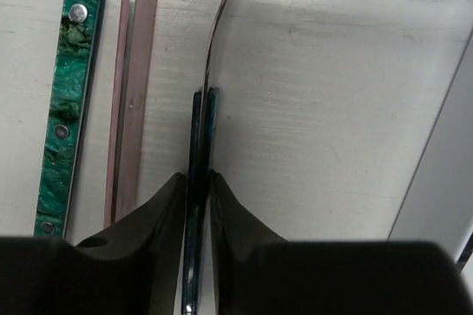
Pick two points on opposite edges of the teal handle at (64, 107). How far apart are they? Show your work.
Actual size ~ 1.3 cm
Endpoints: (49, 105), (84, 110)
Size in the image = sqrt((84 - 49)**2 + (110 - 105)**2) = 35 px
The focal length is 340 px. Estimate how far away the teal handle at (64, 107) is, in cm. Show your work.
Distance from the camera = focal length * actual size / size in the image = 340 * 1.3 / 35 = 12.6 cm
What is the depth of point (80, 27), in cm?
12.2
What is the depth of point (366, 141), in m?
0.140
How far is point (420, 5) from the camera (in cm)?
12.0
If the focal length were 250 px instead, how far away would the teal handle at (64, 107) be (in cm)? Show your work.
Distance from the camera = focal length * actual size / size in the image = 250 * 1.3 / 35 = 9.3 cm
